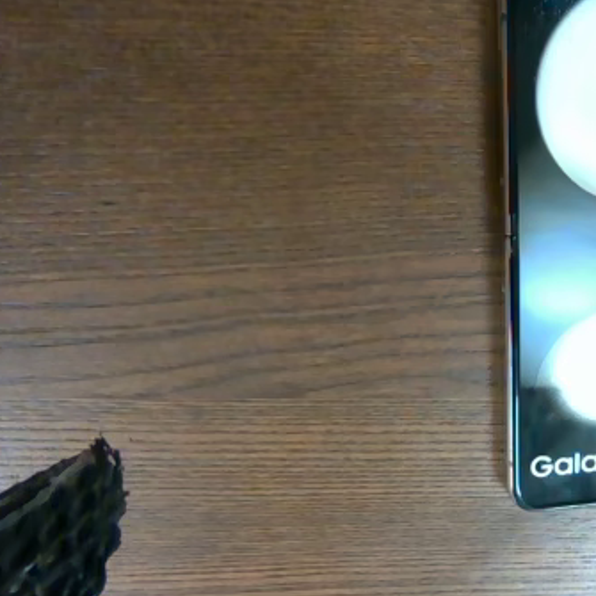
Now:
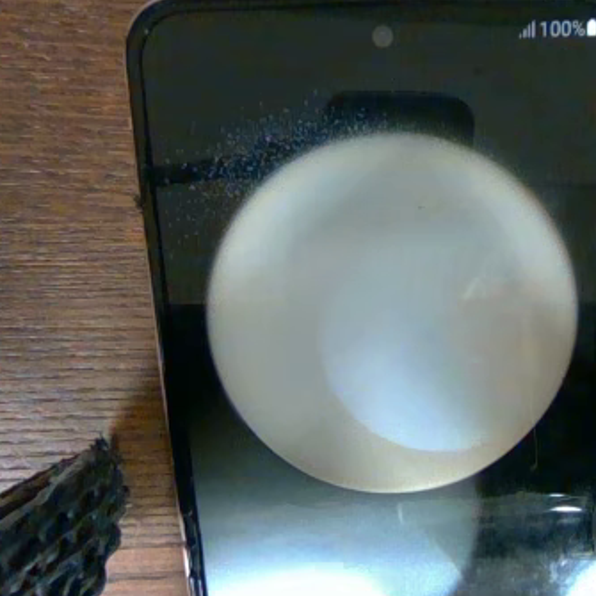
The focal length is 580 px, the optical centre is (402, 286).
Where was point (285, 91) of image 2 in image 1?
out of view
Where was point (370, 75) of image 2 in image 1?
out of view
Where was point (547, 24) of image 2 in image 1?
out of view
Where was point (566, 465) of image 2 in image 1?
out of view
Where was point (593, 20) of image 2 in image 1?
out of view
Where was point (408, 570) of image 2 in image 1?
out of view
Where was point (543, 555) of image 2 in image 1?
out of view
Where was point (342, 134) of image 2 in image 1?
out of view
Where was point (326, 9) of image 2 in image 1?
out of view
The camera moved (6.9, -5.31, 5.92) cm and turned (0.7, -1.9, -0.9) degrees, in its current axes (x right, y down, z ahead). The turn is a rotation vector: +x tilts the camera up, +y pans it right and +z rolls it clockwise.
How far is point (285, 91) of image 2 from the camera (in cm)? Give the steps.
In image 1: out of view, so can't triangulate
Depth by eye: about 8.2 cm
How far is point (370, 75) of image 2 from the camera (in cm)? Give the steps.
In image 1: out of view, so can't triangulate
Depth by eye: about 8.2 cm
